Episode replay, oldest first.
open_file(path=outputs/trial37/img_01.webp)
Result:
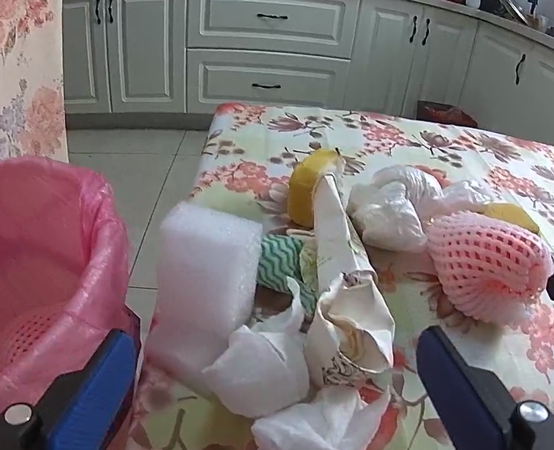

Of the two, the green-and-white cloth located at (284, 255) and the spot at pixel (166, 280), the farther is the green-and-white cloth located at (284, 255).
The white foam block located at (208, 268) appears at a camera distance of 20.7 cm.
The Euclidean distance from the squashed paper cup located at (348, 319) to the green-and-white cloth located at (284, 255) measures 9.0 cm.
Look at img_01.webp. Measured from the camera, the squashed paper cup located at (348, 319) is 18.6 cm away.
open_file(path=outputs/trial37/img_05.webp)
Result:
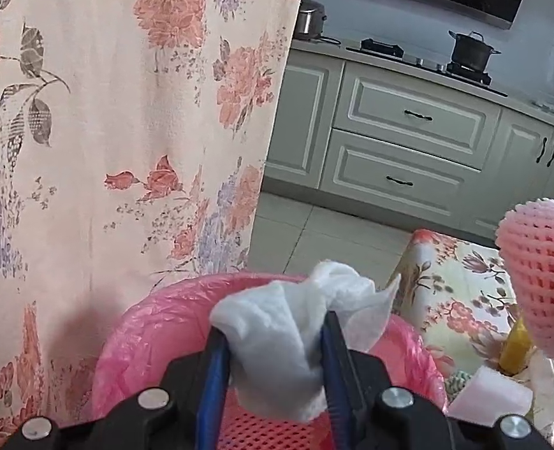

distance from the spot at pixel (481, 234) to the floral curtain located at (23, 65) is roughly 197.4 cm
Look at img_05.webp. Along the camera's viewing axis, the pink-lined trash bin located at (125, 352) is 24.4 cm out.
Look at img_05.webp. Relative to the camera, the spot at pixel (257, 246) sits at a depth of 159.9 cm.
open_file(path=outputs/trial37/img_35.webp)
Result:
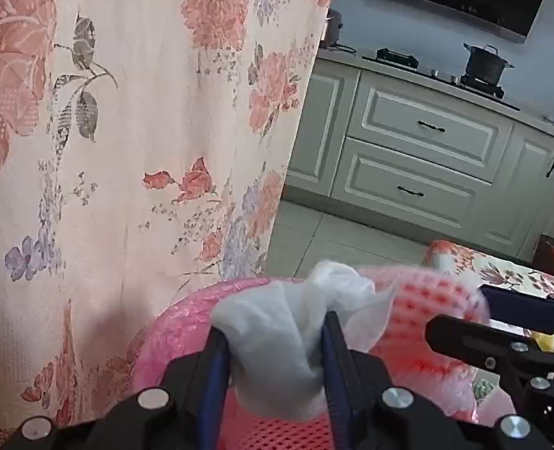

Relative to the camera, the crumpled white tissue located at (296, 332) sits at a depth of 10.6 cm.
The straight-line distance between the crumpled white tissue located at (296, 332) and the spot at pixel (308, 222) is 177.5 cm.
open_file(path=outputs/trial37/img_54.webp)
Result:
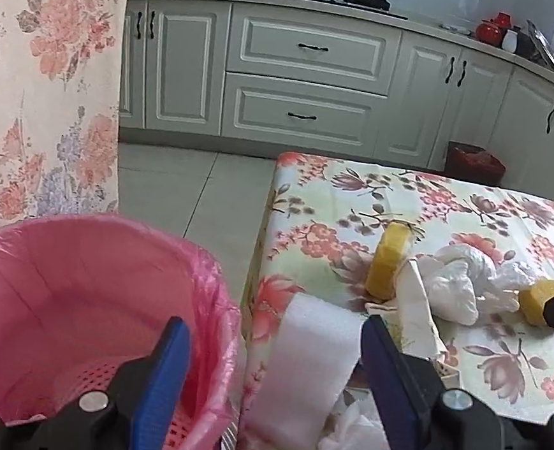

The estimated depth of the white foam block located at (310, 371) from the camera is 22.6 cm.
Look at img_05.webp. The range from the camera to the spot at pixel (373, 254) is 167.8 cm.
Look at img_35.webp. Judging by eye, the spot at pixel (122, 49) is 21.5 cm from the camera.
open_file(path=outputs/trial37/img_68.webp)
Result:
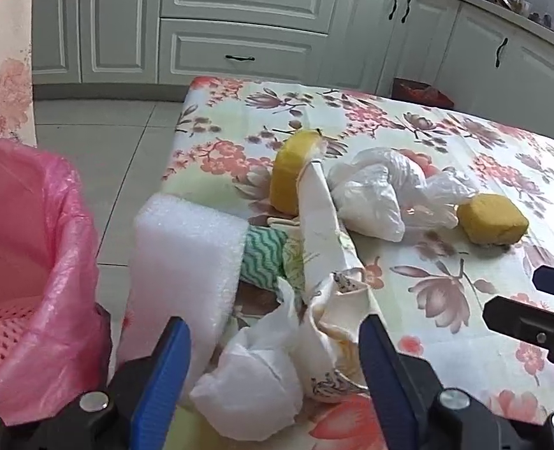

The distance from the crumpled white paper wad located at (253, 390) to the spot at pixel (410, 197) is 20.5 cm.
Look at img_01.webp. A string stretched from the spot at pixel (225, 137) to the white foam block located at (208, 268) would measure 29.0 cm.
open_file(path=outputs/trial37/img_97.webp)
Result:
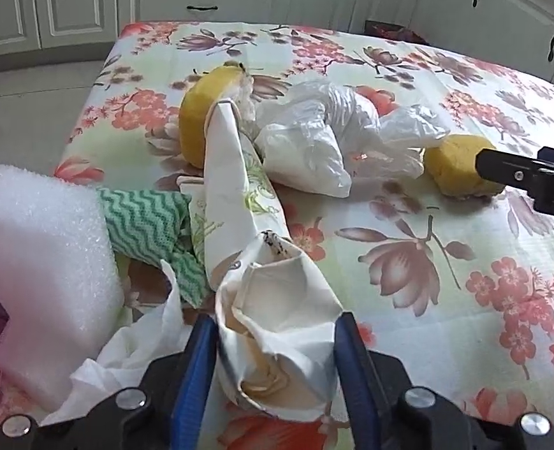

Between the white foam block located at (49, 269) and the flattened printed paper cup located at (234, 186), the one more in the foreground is the white foam block.
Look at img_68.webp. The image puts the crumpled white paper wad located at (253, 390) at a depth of 15.7 cm.
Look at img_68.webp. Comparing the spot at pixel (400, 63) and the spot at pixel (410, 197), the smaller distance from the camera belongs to the spot at pixel (410, 197).
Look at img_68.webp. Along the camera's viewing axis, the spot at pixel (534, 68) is 106.0 cm out.
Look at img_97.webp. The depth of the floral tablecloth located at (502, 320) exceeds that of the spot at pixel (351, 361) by 11.7 cm.
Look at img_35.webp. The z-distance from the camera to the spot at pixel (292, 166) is 190.5 cm.
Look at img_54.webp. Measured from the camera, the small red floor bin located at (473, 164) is 156.7 cm away.
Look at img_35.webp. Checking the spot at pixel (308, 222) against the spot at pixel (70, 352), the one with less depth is the spot at pixel (70, 352).
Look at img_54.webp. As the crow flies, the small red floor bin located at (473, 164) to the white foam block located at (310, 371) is 162.4 cm.
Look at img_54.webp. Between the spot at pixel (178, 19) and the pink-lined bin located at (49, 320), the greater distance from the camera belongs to the spot at pixel (178, 19).
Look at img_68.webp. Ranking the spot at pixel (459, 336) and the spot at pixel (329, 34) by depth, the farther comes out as the spot at pixel (329, 34).
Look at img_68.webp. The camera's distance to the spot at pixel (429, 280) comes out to 29.0 cm.
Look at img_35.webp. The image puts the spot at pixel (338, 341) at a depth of 10.1 cm.
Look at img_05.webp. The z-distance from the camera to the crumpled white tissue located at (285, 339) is 10.7 cm.
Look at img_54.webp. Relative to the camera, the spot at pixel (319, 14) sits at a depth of 148.4 cm.
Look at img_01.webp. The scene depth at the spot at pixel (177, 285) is 21.6 cm.
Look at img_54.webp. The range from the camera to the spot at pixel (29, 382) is 30.4 cm.
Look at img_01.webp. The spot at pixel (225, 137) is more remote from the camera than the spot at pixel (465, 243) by 19.8 cm.
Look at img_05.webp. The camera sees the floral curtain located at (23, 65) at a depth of 17.3 cm.
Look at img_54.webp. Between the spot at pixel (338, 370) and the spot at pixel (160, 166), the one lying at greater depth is the spot at pixel (160, 166).
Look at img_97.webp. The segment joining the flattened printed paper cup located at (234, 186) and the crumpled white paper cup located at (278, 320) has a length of 7.7 cm.
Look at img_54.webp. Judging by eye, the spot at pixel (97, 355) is 34.2 cm from the camera.
